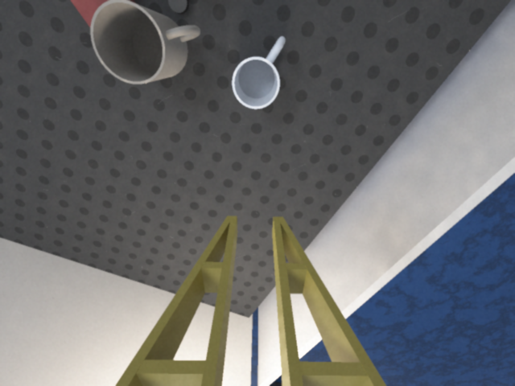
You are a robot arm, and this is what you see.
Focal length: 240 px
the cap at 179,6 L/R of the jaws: left
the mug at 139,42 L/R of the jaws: left
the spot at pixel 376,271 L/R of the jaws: right
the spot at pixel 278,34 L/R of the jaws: right
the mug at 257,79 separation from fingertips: 37 cm
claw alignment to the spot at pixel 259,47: 0 cm to the right, then 6 cm up
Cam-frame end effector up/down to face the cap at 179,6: up
